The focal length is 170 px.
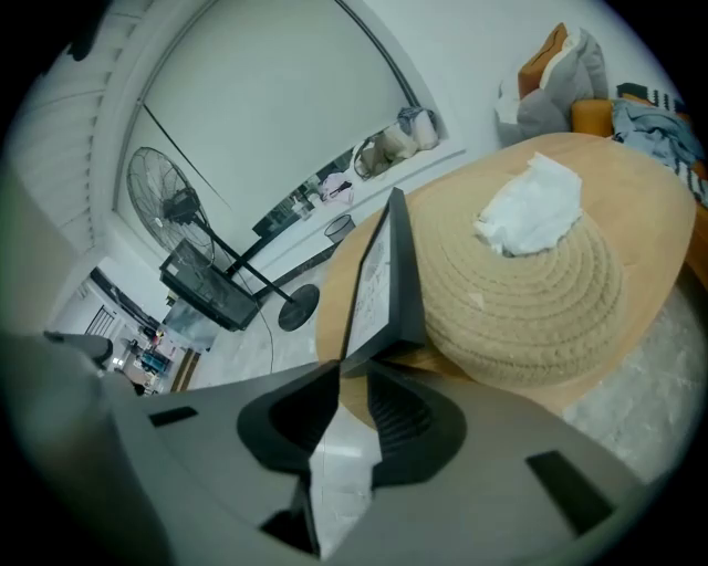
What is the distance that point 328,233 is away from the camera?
1189 mm

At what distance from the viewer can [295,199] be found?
1216 millimetres

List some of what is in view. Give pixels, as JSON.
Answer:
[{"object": "mat", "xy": [532, 297]}]

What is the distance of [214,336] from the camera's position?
2045mm

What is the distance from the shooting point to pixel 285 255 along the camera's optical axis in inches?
56.97

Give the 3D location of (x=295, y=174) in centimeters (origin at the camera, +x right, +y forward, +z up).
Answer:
(-46.1, 116.3, 85.6)

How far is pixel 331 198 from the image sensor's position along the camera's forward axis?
1.156 metres

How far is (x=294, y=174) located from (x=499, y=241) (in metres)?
1.463

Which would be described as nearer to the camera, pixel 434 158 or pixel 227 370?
pixel 434 158

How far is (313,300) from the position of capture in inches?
45.40

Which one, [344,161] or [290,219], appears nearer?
[344,161]

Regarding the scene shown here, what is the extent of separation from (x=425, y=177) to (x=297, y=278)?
1.403m

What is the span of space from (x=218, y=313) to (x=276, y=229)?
102.7cm

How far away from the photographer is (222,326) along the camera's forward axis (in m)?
1.666

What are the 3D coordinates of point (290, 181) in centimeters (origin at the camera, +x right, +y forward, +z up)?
(-51.6, 119.9, 81.2)

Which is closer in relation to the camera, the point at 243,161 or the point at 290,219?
the point at 243,161

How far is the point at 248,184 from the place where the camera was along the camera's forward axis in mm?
1157

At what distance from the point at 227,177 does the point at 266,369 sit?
1.572 meters
